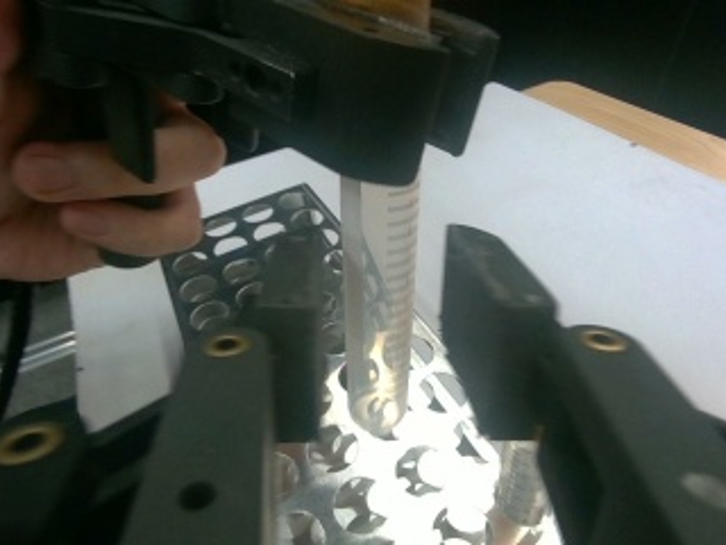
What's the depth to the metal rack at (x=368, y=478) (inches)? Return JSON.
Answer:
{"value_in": 6.6}
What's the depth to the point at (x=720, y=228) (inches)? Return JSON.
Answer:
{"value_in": 14.1}
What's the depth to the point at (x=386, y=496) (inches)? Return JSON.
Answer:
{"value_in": 6.4}
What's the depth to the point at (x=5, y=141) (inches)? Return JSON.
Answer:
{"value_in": 5.6}
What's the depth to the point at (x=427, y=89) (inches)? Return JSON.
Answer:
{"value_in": 3.0}
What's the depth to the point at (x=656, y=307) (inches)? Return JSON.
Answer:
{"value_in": 12.2}
